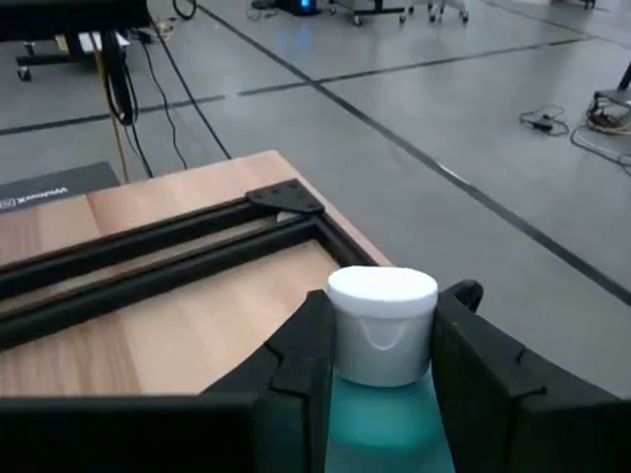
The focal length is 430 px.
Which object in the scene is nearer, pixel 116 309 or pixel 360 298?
pixel 360 298

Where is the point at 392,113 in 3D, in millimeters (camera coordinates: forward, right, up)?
(2736, 499, 794)

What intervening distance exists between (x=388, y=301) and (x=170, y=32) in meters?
4.422

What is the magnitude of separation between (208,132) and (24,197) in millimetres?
1005

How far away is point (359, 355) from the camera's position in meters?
0.093

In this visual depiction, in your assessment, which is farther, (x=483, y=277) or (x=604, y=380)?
(x=483, y=277)

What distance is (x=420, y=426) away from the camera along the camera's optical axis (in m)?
0.090

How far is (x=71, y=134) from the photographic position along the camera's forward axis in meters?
2.375

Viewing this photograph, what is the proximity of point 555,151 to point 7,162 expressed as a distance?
291.2cm

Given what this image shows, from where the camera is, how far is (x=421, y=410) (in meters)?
0.092

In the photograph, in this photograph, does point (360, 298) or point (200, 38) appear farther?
point (200, 38)

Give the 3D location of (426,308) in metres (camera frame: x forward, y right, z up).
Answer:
(0.092, 0.024, -0.016)

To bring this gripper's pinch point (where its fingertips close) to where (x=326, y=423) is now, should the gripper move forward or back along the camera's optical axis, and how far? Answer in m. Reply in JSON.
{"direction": "back", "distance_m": 0.024}

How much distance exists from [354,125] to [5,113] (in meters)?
1.996

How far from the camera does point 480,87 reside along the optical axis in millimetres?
3146

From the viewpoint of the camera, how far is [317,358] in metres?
0.070

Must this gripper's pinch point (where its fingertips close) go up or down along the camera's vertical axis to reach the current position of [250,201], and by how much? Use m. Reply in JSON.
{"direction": "up", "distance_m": 0.055}

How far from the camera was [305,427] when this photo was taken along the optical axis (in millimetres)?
61

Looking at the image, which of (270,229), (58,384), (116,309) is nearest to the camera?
(58,384)

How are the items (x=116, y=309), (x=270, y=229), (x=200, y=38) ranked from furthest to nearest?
(x=200, y=38) → (x=270, y=229) → (x=116, y=309)

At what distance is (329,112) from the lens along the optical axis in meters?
2.724

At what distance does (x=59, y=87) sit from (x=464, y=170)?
2.590 m

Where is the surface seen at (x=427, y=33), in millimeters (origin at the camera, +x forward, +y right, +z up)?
(4187, 1123, 2024)

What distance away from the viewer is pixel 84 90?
2.826 metres

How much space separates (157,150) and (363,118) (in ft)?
4.028

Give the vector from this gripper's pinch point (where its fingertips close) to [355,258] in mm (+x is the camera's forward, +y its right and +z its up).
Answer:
(289, 21, -1)

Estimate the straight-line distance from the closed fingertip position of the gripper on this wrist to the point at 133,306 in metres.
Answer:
0.311
